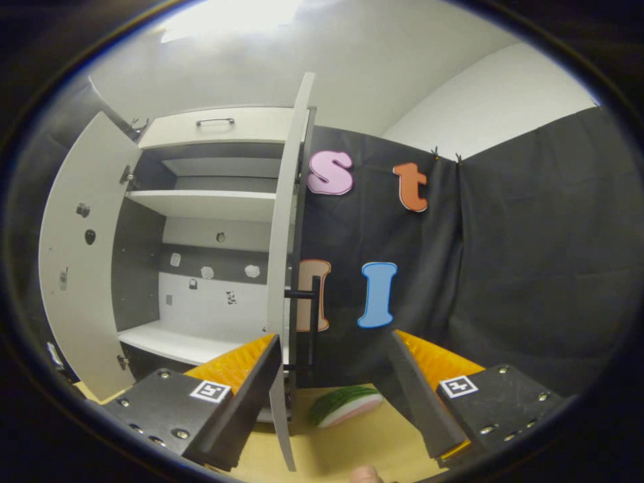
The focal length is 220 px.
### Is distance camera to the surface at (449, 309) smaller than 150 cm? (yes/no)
yes

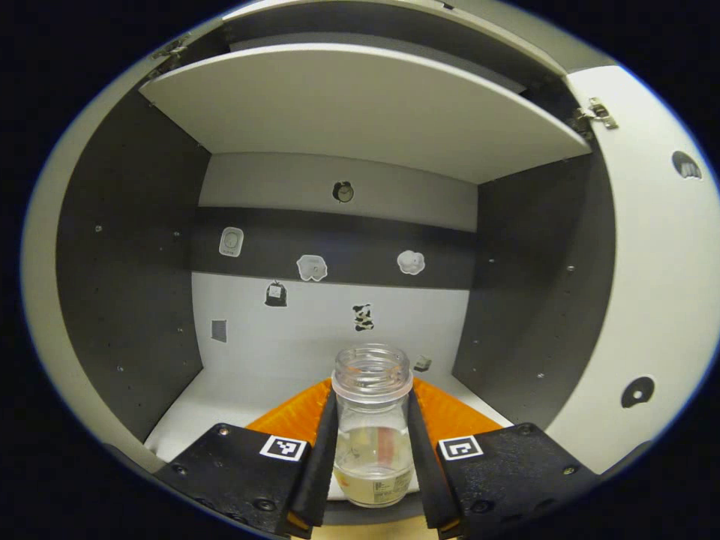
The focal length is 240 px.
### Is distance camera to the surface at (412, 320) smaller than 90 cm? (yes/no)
yes

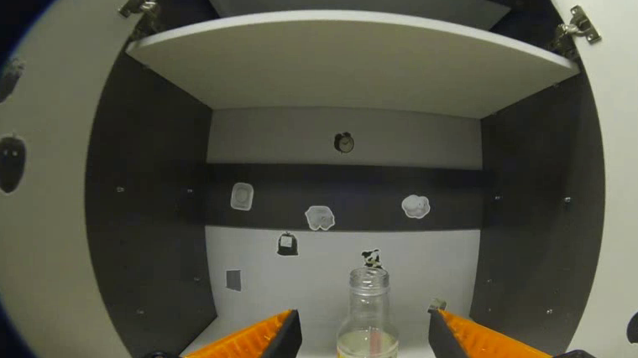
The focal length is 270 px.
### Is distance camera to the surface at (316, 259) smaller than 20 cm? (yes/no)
no

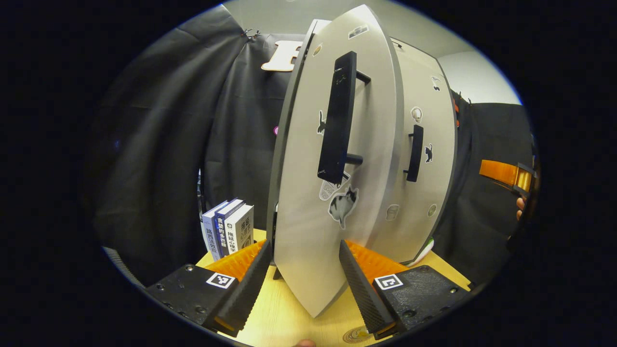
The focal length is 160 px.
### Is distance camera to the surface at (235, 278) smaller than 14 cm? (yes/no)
yes

